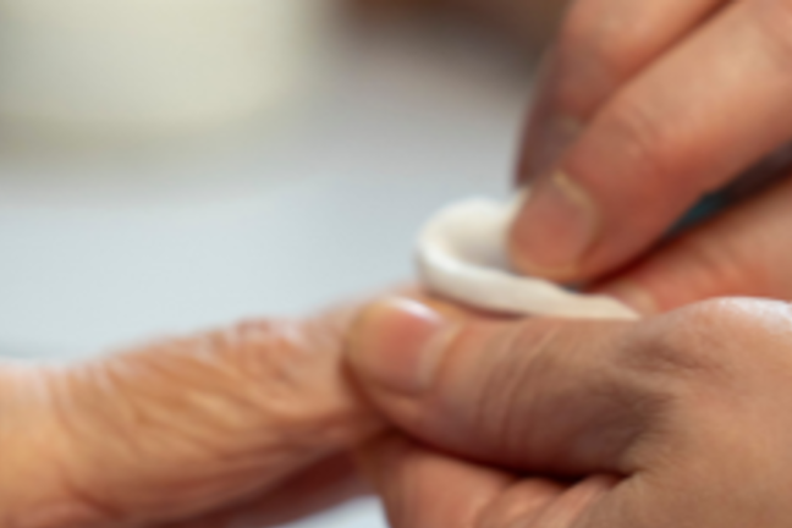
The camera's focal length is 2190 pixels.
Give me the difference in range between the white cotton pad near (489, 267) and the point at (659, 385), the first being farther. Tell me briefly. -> 71 mm farther.
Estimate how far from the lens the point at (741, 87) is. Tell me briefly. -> Maybe 349 mm.
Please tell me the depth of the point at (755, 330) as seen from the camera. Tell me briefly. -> It's 289 mm away.
